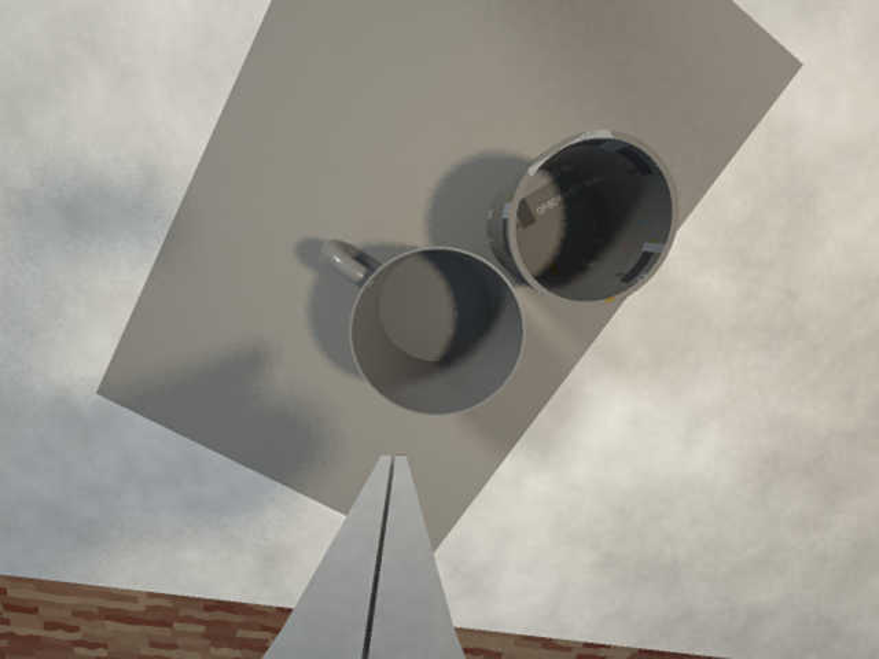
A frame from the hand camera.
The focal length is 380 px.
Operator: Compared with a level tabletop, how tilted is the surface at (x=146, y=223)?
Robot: 0°
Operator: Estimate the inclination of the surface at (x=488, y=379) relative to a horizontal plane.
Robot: 86°
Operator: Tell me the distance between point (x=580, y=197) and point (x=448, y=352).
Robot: 4.9 inches
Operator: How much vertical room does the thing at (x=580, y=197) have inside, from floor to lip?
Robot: 2.8 inches
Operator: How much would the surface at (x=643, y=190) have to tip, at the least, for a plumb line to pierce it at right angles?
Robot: 89°
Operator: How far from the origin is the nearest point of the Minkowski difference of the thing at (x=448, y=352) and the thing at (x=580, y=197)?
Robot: 0.2 inches
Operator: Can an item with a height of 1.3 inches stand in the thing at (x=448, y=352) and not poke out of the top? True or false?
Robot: True
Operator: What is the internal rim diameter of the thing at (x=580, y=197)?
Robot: 2.7 inches
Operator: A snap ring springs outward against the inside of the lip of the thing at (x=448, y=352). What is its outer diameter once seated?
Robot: 3.2 inches
